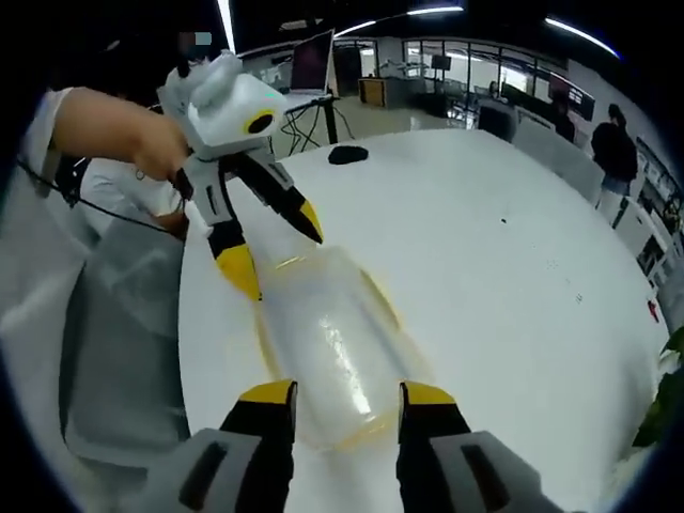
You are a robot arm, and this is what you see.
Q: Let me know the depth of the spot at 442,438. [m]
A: Roughly 0.053 meters.
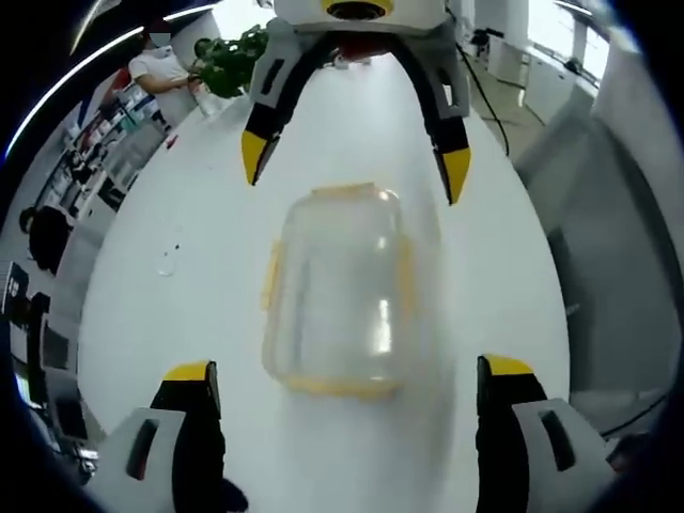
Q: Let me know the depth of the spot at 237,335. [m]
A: Roughly 0.237 meters.
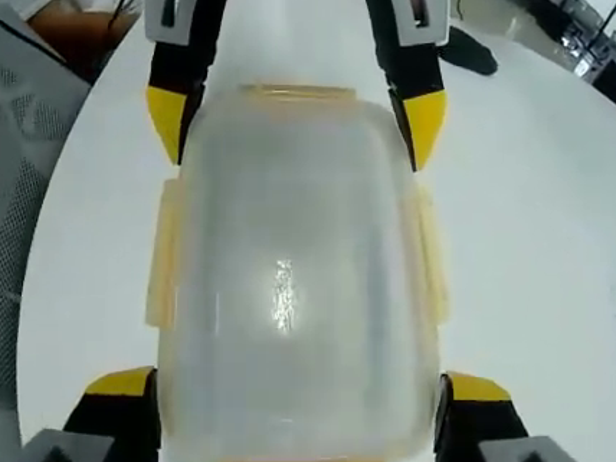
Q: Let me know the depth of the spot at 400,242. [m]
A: Roughly 0.158 meters.
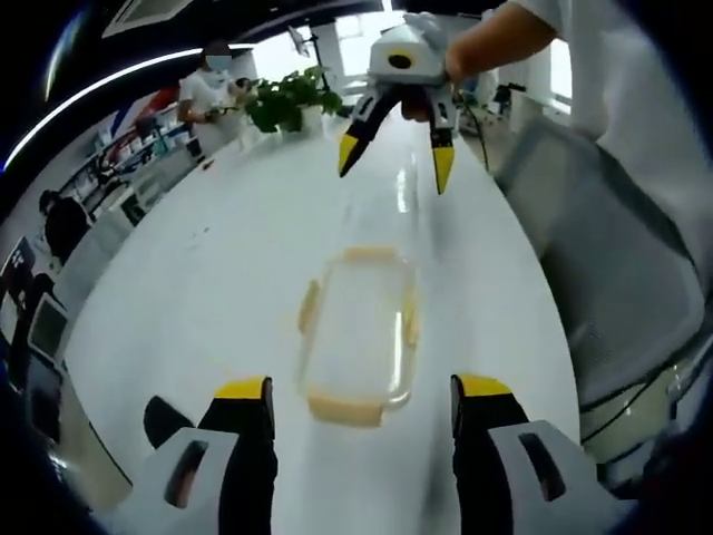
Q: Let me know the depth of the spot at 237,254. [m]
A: Roughly 0.348 meters.
